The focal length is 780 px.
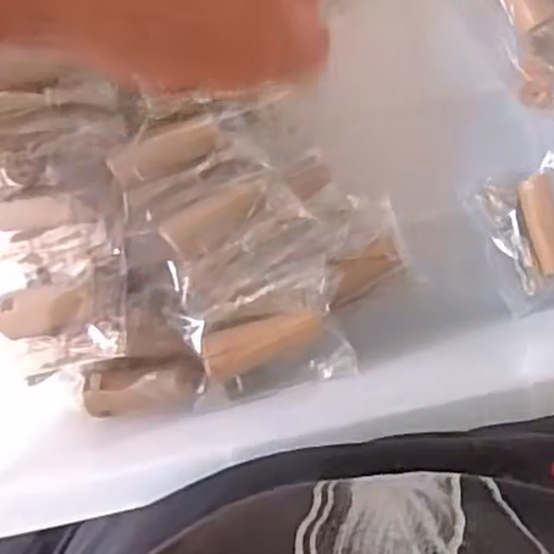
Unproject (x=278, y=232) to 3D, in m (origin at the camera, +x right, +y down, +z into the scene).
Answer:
(0.002, -0.021, 0.358)

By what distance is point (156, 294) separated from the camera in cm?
36.4

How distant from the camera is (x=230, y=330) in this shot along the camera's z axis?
0.358 meters

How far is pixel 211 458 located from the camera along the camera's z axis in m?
0.310

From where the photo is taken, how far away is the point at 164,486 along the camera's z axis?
0.312 metres

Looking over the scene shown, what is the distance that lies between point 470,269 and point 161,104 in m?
0.172

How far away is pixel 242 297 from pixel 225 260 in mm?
18

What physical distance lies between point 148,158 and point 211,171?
2.8 cm

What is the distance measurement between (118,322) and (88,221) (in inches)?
1.82

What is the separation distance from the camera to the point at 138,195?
1.169 ft

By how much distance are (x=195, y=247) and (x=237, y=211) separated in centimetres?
2.4

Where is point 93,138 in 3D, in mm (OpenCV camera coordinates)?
(-78, -61, 348)

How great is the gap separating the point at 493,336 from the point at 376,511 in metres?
0.180

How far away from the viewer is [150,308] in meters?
0.361

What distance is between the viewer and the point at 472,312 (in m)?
0.393

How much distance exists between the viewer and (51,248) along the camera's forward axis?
0.368m

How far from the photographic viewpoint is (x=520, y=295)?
1.272ft

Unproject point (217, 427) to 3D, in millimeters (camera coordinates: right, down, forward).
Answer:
(-23, 61, 332)
